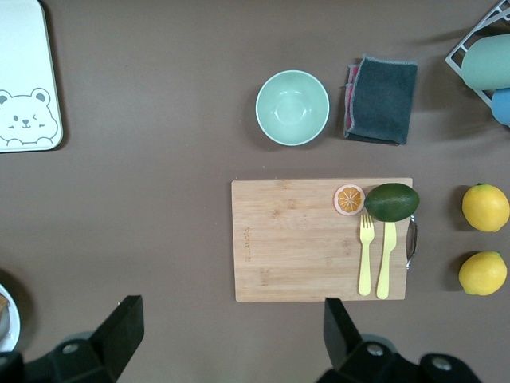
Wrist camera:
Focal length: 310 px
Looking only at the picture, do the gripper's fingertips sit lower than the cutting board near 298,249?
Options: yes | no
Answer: yes
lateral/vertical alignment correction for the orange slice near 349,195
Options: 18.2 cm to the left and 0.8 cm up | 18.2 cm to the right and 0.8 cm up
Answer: 18.2 cm to the right and 0.8 cm up
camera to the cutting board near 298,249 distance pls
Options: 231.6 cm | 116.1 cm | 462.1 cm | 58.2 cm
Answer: 58.2 cm
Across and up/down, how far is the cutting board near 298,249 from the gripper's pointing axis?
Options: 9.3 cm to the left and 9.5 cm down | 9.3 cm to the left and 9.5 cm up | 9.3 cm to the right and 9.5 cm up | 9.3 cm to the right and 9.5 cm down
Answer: 9.3 cm to the right and 9.5 cm down
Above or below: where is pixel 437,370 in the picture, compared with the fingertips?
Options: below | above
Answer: below
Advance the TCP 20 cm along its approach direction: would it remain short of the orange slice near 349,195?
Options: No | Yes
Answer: Yes
